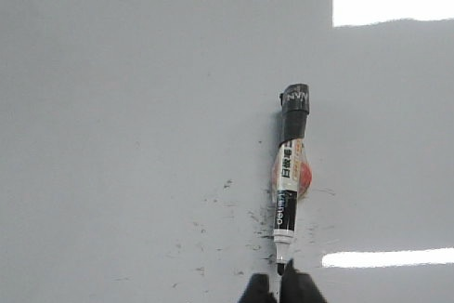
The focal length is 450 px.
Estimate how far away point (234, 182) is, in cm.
34.6
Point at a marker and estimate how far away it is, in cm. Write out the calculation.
Pixel: (295, 97)
Endpoints: (276, 178), (299, 179)
Span in pixels = sqrt((299 - 276)**2 + (179 - 178)**2) = 23 px
True span ~ 1.6 cm
Distance from the camera = focal length * true span / span in pixels = 450 * 1.6 / 23 = 31.3 cm
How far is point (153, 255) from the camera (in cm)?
33.7
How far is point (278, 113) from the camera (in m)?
0.355
